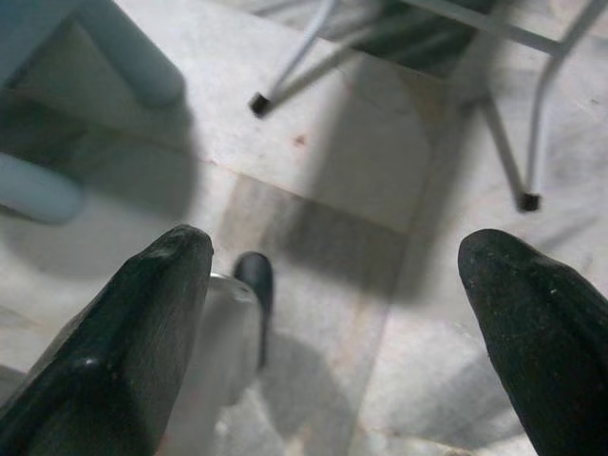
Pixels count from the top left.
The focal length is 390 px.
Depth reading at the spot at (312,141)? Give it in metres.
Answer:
The distance between the lens and the spot at (312,141) is 0.678 m.
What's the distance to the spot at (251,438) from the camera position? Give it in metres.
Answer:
The distance from the camera to the spot at (251,438) is 0.606 m.
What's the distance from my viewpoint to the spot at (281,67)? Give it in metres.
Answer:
The depth at the spot at (281,67) is 0.641 m.
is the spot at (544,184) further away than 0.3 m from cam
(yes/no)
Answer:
yes
